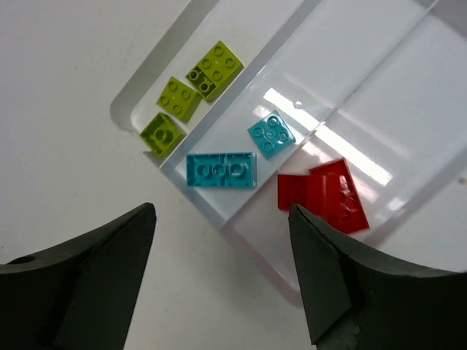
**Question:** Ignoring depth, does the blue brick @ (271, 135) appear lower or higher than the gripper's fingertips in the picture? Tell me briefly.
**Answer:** In the picture, the blue brick @ (271, 135) appears higher than the gripper's fingertips.

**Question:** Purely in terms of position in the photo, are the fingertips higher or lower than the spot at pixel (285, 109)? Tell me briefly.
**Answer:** In the photo, the fingertips appear lower than the spot at pixel (285, 109).

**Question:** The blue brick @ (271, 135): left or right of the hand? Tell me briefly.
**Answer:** The blue brick @ (271, 135) lies to the gripper's right.

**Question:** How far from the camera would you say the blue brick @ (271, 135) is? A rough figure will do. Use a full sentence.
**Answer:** From the look of it, the blue brick @ (271, 135) is 10 in from the camera.

